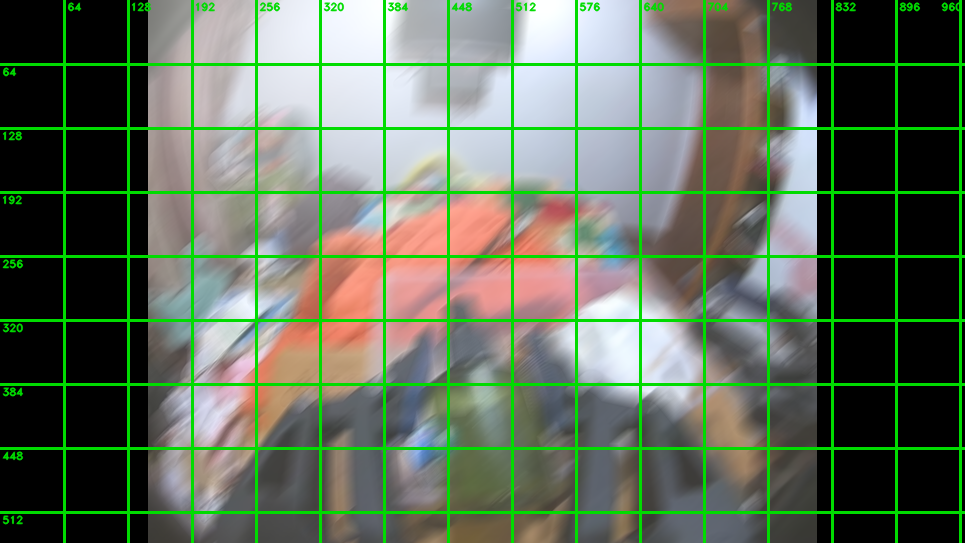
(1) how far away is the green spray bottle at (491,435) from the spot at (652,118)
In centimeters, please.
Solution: 232
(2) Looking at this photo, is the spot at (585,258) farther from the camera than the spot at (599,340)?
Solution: yes
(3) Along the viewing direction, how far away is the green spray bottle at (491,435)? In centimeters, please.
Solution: 8
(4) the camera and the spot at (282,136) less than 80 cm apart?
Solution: no
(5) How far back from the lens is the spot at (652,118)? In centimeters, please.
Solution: 146
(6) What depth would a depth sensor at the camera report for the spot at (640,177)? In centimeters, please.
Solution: 179
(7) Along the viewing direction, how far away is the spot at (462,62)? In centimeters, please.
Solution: 114
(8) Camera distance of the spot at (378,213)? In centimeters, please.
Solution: 75
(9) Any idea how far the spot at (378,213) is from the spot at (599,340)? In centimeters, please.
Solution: 77
